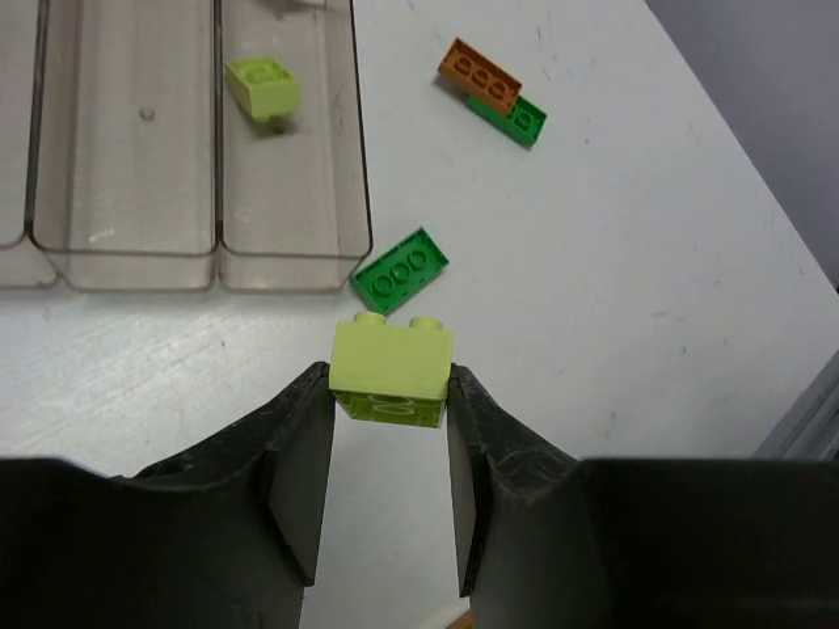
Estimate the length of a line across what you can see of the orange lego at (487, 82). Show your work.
Real size ≈ 6.4 cm
Opposite edges: (448, 54), (515, 102)
Apparent size = √((515 − 448)² + (102 − 54)²) = 82 px
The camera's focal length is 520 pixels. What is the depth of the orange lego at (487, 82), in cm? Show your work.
Distance from the camera = focal length × real size / apparent size = 520 × 6.4 / 82 = 40.6 cm
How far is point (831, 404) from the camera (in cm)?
48.2
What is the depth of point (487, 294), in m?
0.371
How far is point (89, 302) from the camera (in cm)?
27.7
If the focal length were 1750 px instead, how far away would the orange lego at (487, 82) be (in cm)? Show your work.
Distance from the camera = focal length × real size / apparent size = 1750 × 6.4 / 82 = 136.6 cm
